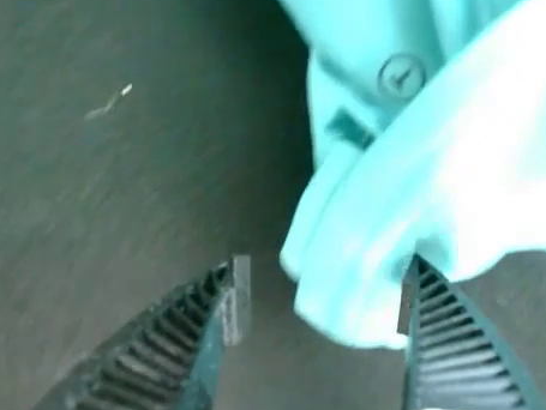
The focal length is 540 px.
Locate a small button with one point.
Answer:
(401, 74)

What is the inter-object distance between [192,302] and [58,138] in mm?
83

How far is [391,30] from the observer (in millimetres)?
120

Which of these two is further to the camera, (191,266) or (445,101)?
(191,266)

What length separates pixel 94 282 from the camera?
16.9cm

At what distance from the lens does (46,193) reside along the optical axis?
0.167 meters

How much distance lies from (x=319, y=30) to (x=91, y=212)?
8.7 cm

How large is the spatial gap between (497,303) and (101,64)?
132 millimetres

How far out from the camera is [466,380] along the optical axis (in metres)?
0.086

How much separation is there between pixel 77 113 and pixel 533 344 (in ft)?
0.484

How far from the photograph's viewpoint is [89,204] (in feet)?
0.541

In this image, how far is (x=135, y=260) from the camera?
0.544 feet

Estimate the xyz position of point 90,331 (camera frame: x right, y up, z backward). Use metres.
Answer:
(-0.056, -0.039, -0.173)

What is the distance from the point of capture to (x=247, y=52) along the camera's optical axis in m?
0.150

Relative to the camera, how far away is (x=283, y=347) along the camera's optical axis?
163 millimetres

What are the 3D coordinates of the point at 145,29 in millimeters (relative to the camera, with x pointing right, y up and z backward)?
(-35, 49, -153)

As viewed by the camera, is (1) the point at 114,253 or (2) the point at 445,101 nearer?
(2) the point at 445,101
